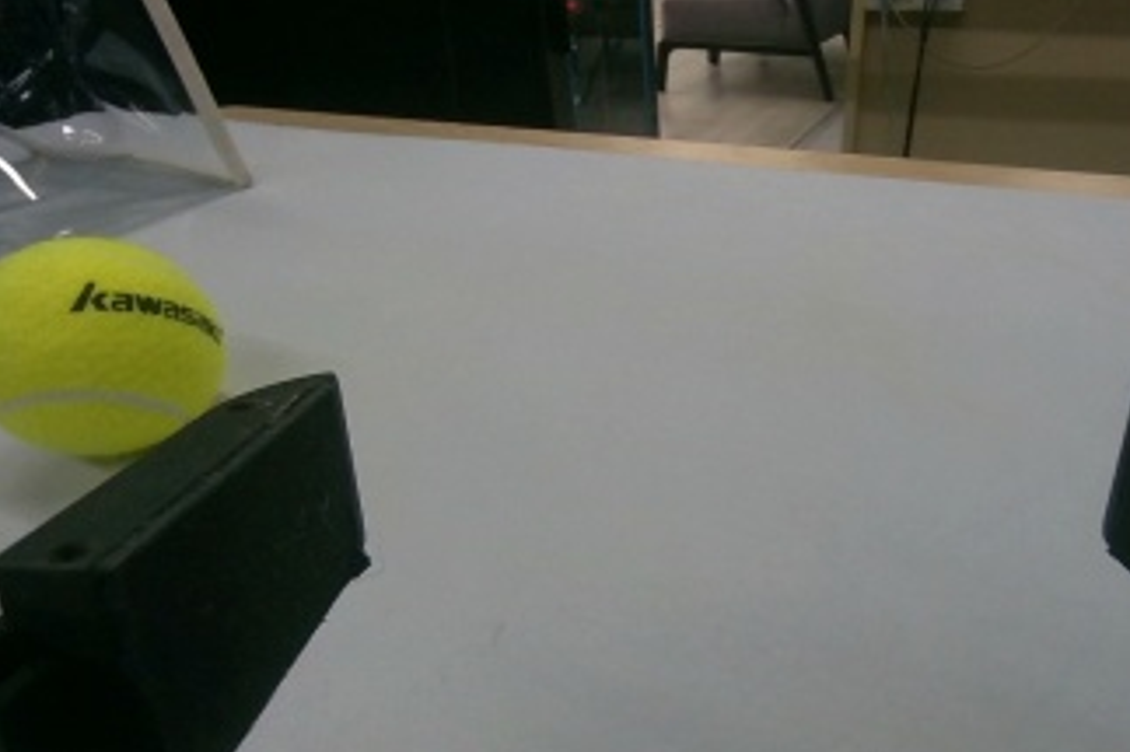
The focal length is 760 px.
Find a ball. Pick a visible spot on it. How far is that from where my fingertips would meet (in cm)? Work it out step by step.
Where the fingertips would meet: pixel (737, 456), depth ~ 11.2 cm
Ball: pixel (89, 344), depth ~ 20.7 cm
Forward = object depth - fingertip depth = 20.7 - 11.2 = 9.5 cm
Right of the fingertips ~ -17.0 cm
Down from the fingertips ~ -2.5 cm
Distance = sqrt(forward**2 + right**2 + down**2) = sqrt(9.5**2 + (-17.0)**2 + (-2.5)**2) = 19.6 cm
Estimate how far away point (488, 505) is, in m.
0.216
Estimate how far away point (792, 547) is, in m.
0.197
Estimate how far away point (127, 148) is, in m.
0.454
